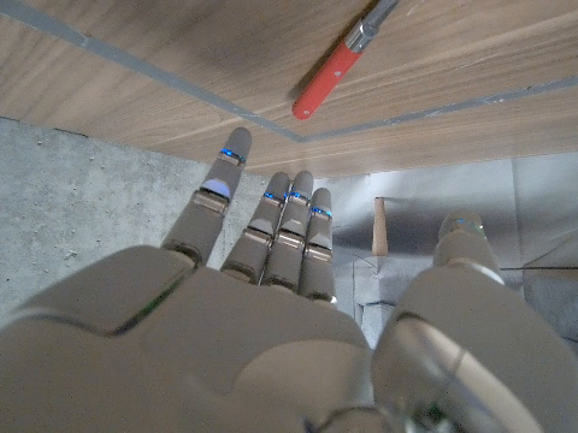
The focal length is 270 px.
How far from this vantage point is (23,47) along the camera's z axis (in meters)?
0.193

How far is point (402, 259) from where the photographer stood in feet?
1.702

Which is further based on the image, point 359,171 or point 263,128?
point 359,171

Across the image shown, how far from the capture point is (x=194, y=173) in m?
0.481

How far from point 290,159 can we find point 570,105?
340 mm

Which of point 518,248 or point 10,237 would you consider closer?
point 10,237

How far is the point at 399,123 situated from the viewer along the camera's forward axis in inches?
10.97

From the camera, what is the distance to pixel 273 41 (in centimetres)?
16.7

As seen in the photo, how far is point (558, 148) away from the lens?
33.0cm

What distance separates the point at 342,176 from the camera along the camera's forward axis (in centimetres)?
57.4

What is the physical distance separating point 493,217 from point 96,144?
59.8 cm

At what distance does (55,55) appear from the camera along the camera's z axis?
200 mm

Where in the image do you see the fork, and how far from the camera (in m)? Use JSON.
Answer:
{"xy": [330, 72], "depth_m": 0.172}

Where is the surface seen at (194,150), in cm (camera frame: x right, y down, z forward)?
(-13.3, -8.7, 41.3)

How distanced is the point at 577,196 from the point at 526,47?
0.350 meters

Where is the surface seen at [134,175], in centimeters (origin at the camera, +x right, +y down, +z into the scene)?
(-21.3, -5.3, 41.1)

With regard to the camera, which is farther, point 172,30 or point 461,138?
point 461,138

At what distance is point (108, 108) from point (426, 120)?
1.026 feet
